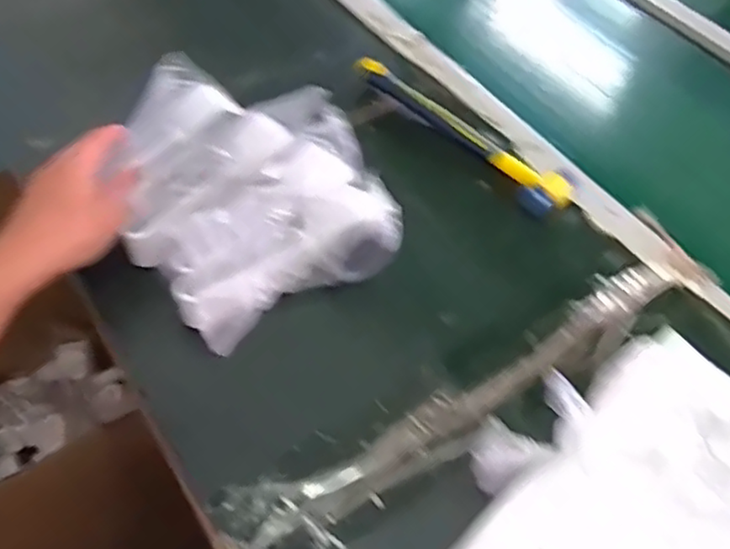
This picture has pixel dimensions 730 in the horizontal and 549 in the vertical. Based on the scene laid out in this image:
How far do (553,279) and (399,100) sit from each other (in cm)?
24.7

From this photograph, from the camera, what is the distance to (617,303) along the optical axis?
0.53 metres

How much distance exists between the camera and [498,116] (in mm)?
657

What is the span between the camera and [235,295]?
0.47m

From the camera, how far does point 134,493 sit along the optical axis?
2.253ft

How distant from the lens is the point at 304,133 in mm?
530

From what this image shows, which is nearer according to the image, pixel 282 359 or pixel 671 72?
pixel 282 359

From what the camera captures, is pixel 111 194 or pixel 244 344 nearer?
pixel 111 194

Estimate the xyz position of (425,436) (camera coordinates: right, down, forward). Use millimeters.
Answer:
(42, 111, 456)

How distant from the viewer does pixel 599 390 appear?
43.1 centimetres

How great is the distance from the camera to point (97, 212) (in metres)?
0.48

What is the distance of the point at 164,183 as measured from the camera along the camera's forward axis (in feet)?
1.73

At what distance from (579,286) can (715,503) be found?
0.20 meters

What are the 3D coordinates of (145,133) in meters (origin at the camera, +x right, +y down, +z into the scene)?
(-0.181, -0.116, 0.548)

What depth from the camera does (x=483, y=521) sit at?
0.38 m

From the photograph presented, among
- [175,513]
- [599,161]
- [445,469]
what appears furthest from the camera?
[599,161]

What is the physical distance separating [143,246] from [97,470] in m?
0.25

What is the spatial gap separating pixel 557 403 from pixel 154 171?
34.8 cm

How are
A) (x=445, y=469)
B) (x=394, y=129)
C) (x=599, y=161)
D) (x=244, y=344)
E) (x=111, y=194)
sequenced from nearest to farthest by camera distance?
(x=445, y=469) < (x=111, y=194) < (x=244, y=344) < (x=394, y=129) < (x=599, y=161)

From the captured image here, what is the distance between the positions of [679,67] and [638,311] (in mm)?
1598

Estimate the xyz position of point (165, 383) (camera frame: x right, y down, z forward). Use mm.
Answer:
(-175, 96, 585)

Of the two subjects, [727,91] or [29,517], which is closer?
[29,517]

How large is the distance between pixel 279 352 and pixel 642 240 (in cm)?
33.9
